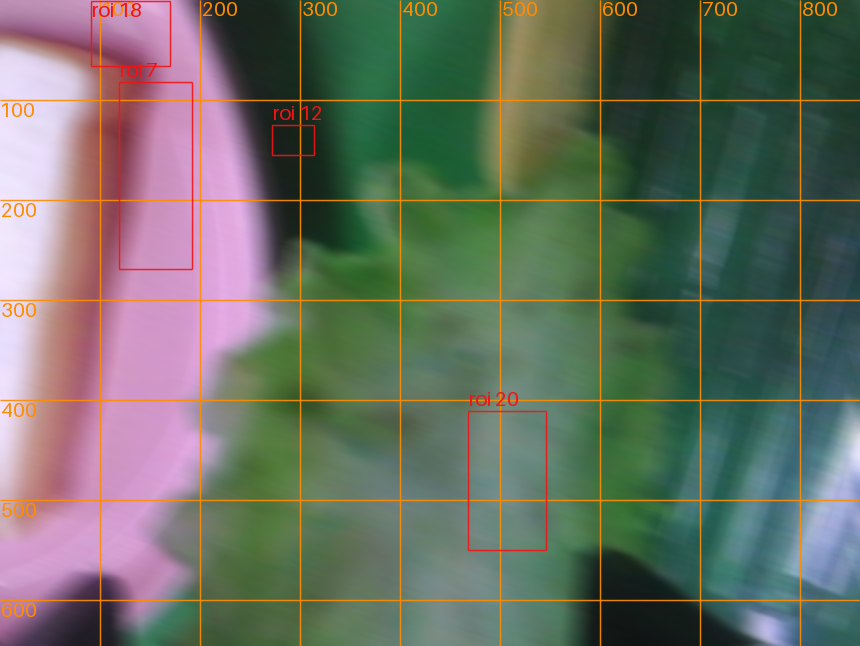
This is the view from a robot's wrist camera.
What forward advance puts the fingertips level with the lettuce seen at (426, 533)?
~0.024 metres
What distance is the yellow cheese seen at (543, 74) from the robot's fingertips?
~0.079 metres
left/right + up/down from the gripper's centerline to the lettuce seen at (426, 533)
Right by 0.015 metres; up by 0.000 metres
